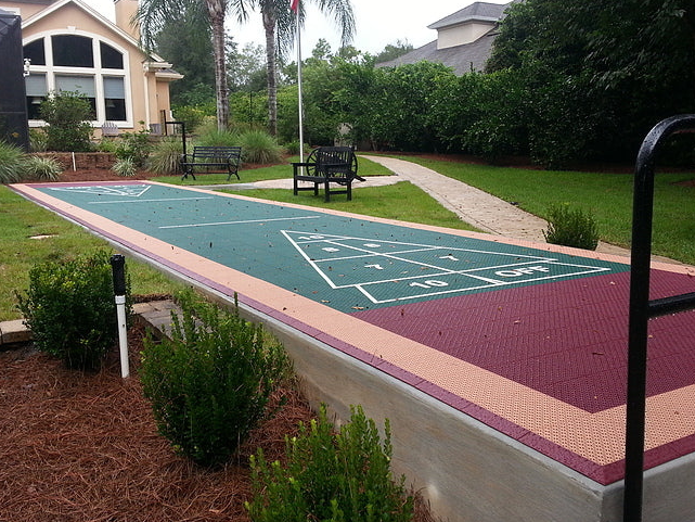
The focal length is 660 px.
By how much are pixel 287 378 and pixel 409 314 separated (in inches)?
36.9

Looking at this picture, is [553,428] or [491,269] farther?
[491,269]

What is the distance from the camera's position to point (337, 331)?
3.60 m

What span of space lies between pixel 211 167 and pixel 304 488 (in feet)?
62.3

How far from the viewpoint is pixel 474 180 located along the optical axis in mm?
16306

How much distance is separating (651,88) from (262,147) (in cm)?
1190

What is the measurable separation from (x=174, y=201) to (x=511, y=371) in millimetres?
10287

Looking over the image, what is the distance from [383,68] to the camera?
3033 cm

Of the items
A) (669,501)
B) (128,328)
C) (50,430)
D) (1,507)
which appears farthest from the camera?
(128,328)

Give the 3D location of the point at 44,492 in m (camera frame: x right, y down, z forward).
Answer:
(-1.25, 0.96, 2.80)

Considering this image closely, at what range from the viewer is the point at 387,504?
1.88 meters

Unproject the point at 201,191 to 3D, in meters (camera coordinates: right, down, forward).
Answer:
(-3.17, -1.51, 14.42)

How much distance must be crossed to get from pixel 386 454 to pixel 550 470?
1.70ft

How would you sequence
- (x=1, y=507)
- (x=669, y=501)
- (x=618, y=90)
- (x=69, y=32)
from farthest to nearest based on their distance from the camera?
(x=69, y=32) → (x=618, y=90) → (x=1, y=507) → (x=669, y=501)

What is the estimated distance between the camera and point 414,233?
306 inches

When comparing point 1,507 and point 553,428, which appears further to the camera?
point 1,507

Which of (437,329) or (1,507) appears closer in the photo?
(1,507)

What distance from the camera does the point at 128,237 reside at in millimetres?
7691

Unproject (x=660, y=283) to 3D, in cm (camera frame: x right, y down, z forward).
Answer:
(233, 17, 478)

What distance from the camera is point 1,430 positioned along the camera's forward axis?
3292mm

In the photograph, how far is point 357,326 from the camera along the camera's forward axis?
3.73 meters

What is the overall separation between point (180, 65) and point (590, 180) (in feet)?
145

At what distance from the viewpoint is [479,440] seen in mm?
2233
